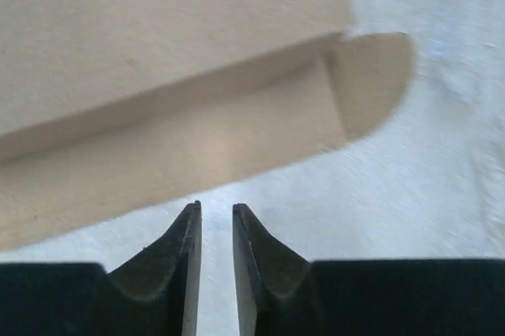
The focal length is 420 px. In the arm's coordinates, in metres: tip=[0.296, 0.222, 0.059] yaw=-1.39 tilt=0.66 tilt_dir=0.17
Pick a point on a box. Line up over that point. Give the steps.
Box: pixel (34, 18)
Going straight down, the gripper lands at: (215, 193)
Error right in the picture ≈ -0.059 m
Error up in the picture ≈ 0.072 m
Picture right, in the arm's axes = (cos(yaw), sin(yaw)) = (cos(-1.39), sin(-1.39)) = (0.180, -0.984)
Picture up, in the arm's axes = (-sin(yaw), cos(yaw)) = (0.984, 0.180)
Move = error right × picture right + error up × picture up = -0.059 × (0.180, -0.984) + 0.072 × (0.984, 0.180) = (0.060, 0.071) m
Goal = tip + move = (0.296, 0.222) + (0.060, 0.071) = (0.356, 0.293) m
Length of the move = √(0.060² + 0.071²) = 0.093 m
Lined up before moving (within 0.02 m)? 0.093 ≥ 0.02, so no
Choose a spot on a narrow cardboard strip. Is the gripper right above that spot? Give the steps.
Narrow cardboard strip: pixel (37, 196)
Going straight down, the gripper lands at: (215, 193)
Error right in the picture ≈ -0.086 m
Error up in the picture ≈ -0.002 m
Picture right, in the arm's axes = (cos(yaw), sin(yaw)) = (cos(-1.39), sin(-1.39)) = (0.180, -0.984)
Picture up, in the arm's axes = (-sin(yaw), cos(yaw)) = (0.984, 0.180)
Move = error right × picture right + error up × picture up = -0.086 × (0.180, -0.984) + (-0.002) × (0.984, 0.180) = (-0.017, 0.084) m
Goal = tip + move = (0.296, 0.222) + (-0.017, 0.084) = (0.279, 0.306) m
Length of the move = √((-0.017)² + 0.084²) = 0.086 m
Lined up (within 0.02 m)? 0.086 ≥ 0.02, so no
